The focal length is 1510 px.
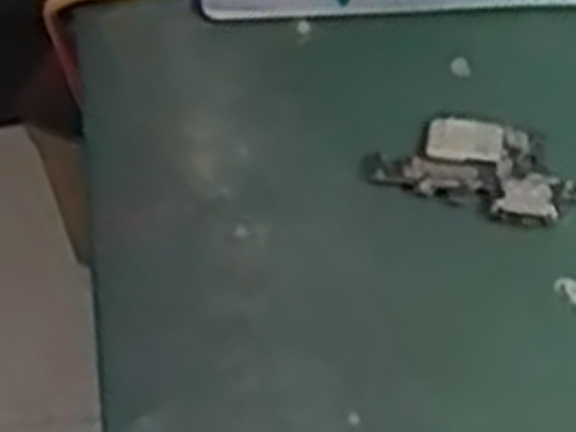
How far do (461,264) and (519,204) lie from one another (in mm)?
17

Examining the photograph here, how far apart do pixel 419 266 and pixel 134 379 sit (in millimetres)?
59

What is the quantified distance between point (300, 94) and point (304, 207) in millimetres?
28

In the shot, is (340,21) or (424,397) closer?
(424,397)

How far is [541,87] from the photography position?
315mm

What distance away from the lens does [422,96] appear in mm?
315

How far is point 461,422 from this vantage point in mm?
278

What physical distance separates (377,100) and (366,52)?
0.047 ft

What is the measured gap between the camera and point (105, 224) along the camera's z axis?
0.30 metres

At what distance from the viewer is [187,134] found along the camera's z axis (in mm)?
312

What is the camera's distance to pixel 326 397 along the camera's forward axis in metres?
0.28

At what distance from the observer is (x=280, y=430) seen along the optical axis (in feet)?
0.91

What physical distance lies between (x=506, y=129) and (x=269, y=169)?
49mm

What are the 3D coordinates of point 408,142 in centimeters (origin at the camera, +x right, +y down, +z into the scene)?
(2.5, -1.5, 30.9)

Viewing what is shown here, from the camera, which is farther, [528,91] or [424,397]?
[528,91]

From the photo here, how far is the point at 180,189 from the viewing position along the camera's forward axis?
0.31 meters

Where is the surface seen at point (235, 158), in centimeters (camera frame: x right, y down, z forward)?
(-1.1, -1.2, 31.0)

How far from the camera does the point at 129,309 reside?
29.3 cm

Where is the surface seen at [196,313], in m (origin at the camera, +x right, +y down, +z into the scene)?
(-0.018, 0.019, 0.291)

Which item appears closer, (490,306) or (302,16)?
(490,306)

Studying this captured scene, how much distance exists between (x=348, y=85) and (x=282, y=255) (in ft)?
0.14
